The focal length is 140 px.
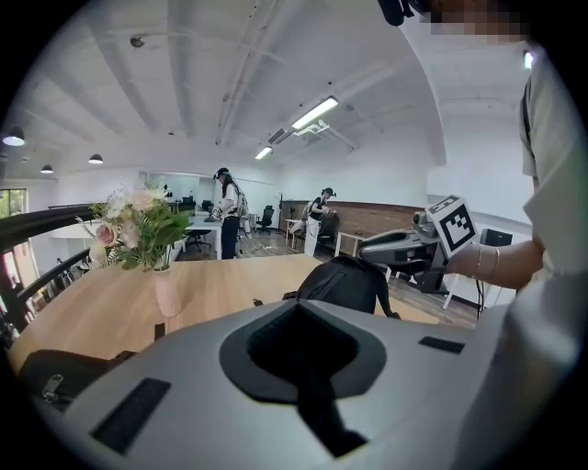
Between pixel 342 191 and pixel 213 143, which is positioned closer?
pixel 342 191

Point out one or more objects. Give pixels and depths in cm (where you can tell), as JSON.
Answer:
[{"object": "vase", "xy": [165, 294]}, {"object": "bag", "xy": [344, 280], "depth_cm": 18.9}]

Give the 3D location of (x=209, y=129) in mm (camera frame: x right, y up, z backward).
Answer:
(-2790, 3465, -3515)

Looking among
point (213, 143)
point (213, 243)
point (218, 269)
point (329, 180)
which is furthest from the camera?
point (213, 143)

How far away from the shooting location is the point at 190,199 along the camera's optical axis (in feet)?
8.929

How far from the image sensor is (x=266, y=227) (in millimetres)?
5585

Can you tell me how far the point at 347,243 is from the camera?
336.5 centimetres

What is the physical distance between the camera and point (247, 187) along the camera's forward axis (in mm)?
5283

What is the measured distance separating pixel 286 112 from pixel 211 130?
109.28 inches

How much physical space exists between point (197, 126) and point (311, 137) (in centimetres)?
368.9

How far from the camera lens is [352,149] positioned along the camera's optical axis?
295.3 cm

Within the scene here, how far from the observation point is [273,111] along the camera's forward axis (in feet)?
8.765

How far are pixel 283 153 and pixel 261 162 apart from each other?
1027 mm

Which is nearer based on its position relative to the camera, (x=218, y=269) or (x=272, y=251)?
(x=218, y=269)

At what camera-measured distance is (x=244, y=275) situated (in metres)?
0.545

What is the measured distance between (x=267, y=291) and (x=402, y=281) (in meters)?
2.847

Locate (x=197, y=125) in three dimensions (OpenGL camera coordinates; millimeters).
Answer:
(-3056, 3470, -3178)

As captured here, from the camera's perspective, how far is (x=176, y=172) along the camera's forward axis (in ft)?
13.410
